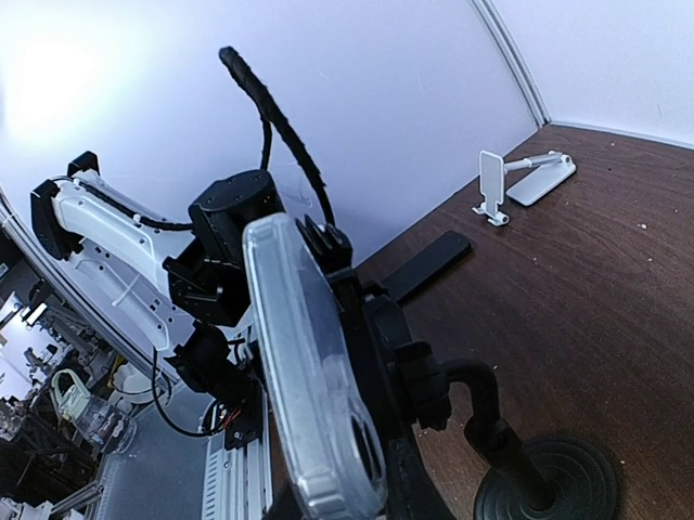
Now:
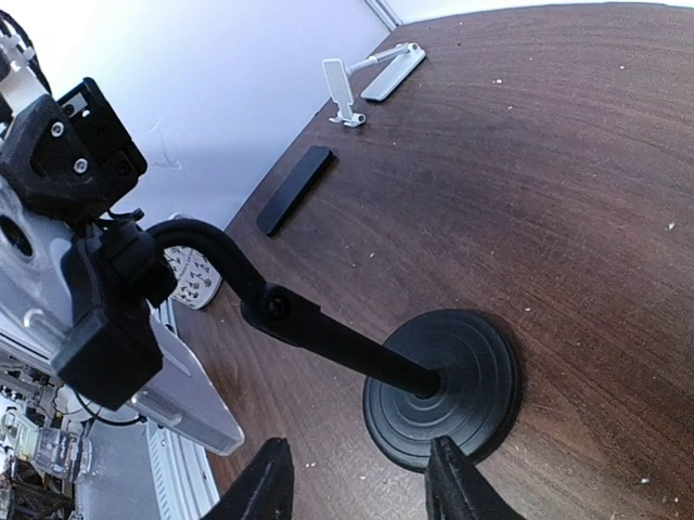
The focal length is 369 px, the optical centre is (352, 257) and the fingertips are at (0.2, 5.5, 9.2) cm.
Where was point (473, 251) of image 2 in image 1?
[589, 395]
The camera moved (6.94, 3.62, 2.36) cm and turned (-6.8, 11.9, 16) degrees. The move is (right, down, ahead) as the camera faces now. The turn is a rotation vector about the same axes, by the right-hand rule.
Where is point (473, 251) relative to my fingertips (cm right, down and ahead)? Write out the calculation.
Match in image 1: (589, 395)
Lens distortion: too large to triangulate
Depth ≈ 27.0 cm
Right of the camera ≈ 9.2 cm
Down from the camera ≈ -0.5 cm
Offset = (right, down, depth) − fingertips = (9.2, -0.5, 27.0) − (0.2, 5.5, 9.2) = (9.0, -6.0, 17.8) cm
If I closed now, would that point be between the fingertips? no
